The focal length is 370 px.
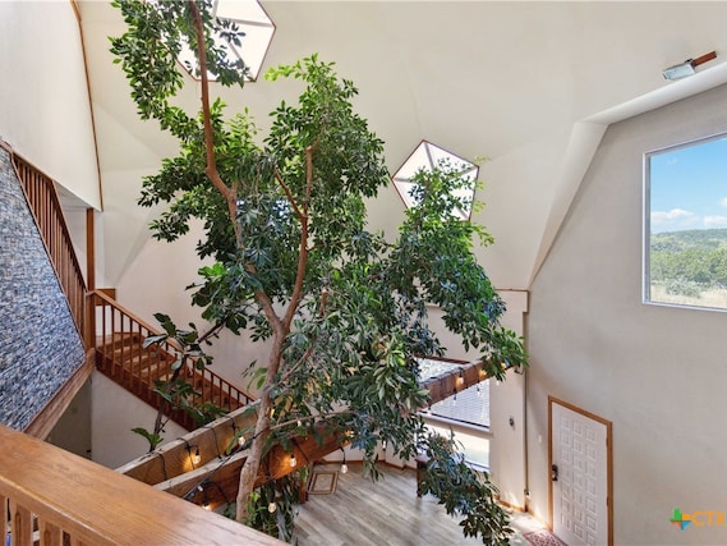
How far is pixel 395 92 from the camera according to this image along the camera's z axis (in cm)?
473

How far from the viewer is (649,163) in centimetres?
381

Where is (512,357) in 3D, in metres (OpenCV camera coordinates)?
(1.37, 0.77, 3.32)

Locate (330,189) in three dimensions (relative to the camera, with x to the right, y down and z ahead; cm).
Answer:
(-26, -65, 286)

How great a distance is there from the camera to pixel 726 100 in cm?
313

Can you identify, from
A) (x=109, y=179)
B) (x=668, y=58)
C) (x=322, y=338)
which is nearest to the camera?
(x=322, y=338)

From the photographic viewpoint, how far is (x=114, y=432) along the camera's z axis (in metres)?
4.74

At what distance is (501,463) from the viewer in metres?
5.88

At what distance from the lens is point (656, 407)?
380cm

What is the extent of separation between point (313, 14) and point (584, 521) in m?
6.96

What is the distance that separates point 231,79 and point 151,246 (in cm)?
511

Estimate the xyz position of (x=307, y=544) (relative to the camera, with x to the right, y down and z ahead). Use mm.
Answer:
(-739, 3571, 4837)

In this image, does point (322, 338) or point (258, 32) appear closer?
point (322, 338)

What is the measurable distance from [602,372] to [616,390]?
238 mm

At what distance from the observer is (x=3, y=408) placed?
7.45 ft

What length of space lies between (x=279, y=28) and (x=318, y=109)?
263cm

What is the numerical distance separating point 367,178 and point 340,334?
130 centimetres

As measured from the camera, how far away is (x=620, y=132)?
399 centimetres

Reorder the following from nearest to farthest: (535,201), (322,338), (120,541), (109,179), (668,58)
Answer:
(120,541) → (322,338) → (668,58) → (535,201) → (109,179)

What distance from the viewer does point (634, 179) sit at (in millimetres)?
3929

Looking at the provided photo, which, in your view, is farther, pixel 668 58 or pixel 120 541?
pixel 668 58

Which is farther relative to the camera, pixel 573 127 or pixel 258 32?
pixel 258 32

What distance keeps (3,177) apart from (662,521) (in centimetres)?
647
